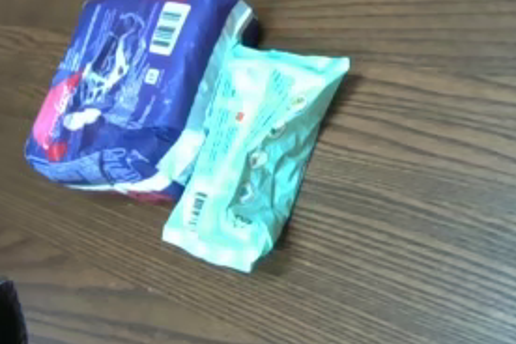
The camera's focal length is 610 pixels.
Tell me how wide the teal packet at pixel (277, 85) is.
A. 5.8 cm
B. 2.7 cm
A.
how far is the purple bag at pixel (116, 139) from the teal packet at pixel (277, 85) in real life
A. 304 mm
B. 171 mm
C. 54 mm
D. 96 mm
D.
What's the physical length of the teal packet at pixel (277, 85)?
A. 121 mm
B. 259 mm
A.
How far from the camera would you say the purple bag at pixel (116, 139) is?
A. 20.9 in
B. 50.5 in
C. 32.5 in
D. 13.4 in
D.
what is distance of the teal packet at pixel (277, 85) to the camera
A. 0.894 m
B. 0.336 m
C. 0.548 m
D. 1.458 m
B.
